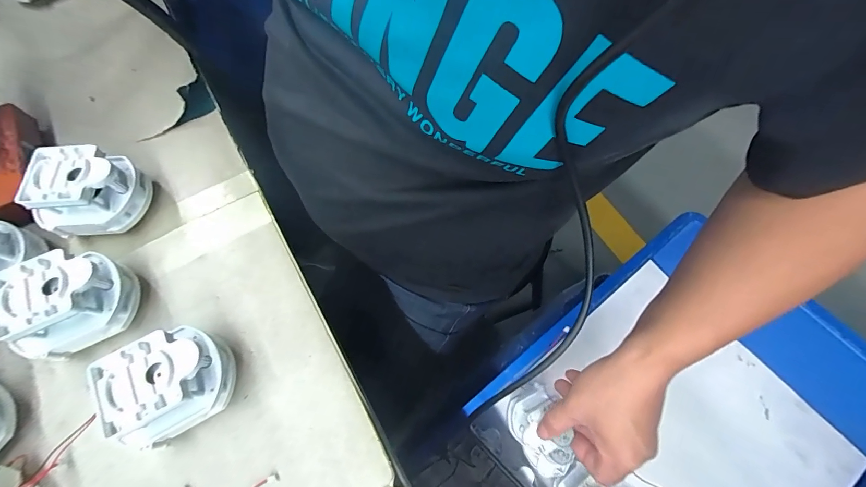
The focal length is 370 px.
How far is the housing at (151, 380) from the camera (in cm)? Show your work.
Edges: (99, 418), (232, 351)
Real size ≈ 9.0 cm
Apparent size = √((232 − 99)² + (418 − 351)²) = 149 px
Depth = focal length × real size / apparent size = 370 × 9.0 / 149 = 22.3 cm
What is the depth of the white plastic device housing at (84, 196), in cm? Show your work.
Edges: (17, 190), (153, 190)
Real size ≈ 10.0 cm
Apparent size = 153 − 17 = 136 px
Depth = focal length × real size / apparent size = 370 × 10.0 / 136 = 27.2 cm
